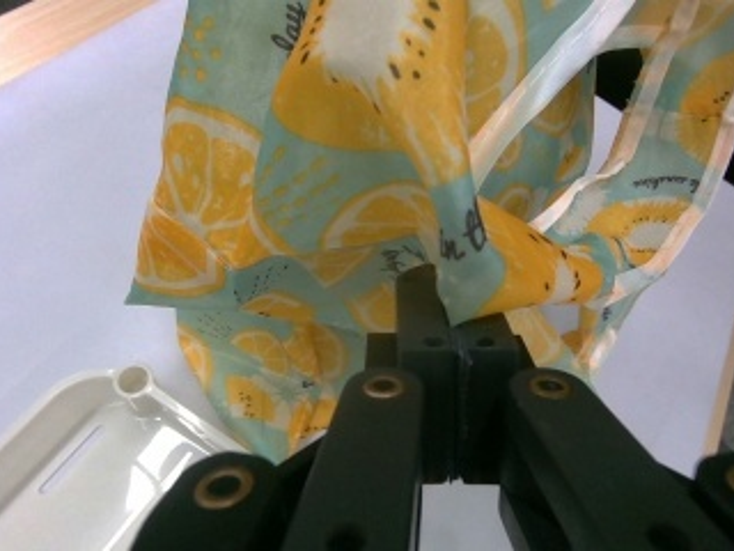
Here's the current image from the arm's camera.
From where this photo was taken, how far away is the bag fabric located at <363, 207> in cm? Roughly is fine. around 9 cm
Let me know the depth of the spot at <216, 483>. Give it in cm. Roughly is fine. around 6 cm
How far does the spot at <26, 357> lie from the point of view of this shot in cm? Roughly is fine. around 26 cm
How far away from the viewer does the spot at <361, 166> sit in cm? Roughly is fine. around 9 cm
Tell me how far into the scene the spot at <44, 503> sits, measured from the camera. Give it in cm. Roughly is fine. around 23 cm
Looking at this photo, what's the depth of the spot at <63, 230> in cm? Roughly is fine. around 29 cm
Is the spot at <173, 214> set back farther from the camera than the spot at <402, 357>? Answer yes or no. yes
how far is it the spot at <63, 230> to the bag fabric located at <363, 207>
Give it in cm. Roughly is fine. around 26 cm
